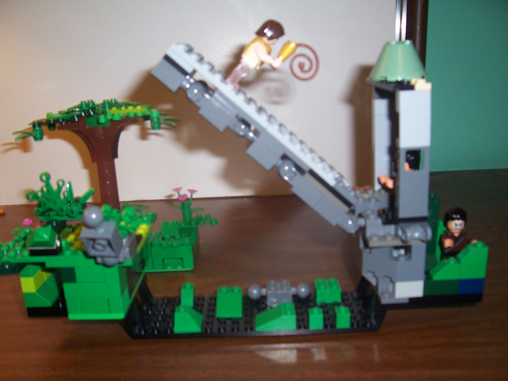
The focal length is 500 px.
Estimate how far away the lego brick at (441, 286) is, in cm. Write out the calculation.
Edge pixels: (424, 287), (458, 288)
Physical size ≈ 2.0 cm
Size in the image = √((458 - 424)² + (288 - 287)²) = 34 px
Depth = focal length × physical size / size in the image = 500 × 2.0 / 34 = 29.4 cm
